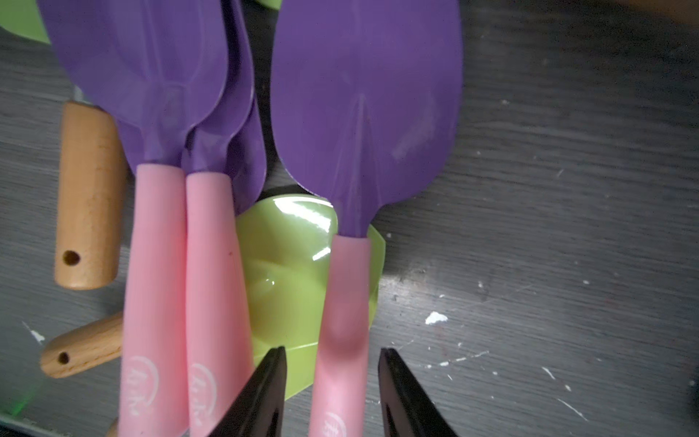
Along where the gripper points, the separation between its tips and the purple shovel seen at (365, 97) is 0.039 m.
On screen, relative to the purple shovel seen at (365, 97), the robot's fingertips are lower.
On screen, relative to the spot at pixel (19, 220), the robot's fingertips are lower.
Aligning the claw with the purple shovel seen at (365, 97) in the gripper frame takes 0.009 m right and 0.085 m up.
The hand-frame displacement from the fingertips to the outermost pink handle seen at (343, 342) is 0.002 m right, 0.009 m up and 0.001 m forward.
